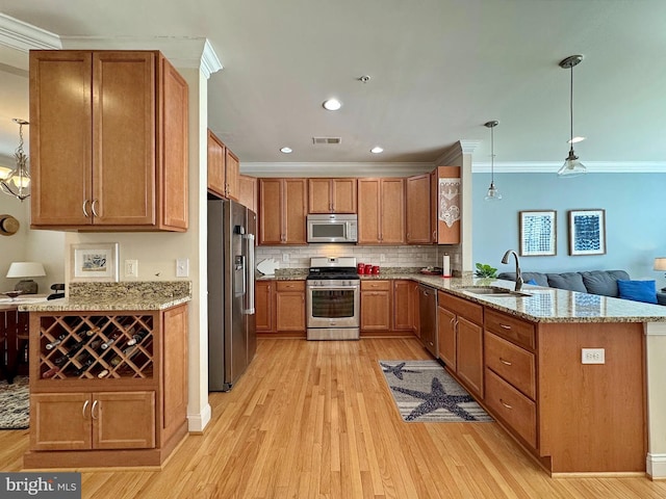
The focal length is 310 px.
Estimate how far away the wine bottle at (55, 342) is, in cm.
176.1
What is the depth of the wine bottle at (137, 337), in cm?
186.5
